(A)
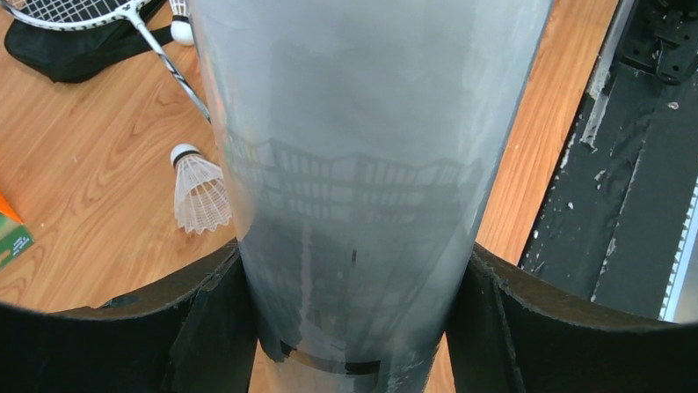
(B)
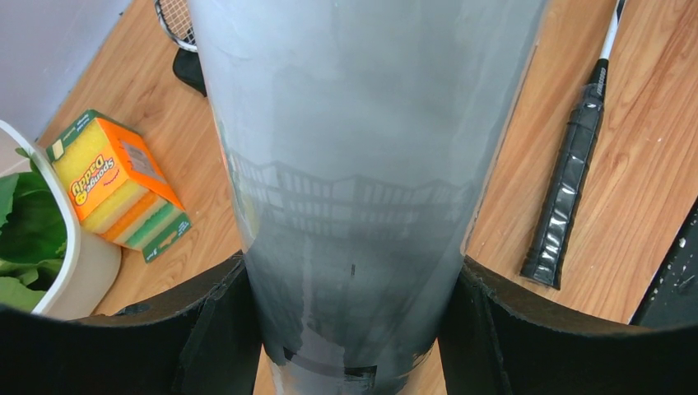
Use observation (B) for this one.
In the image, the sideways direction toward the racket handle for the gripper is right.
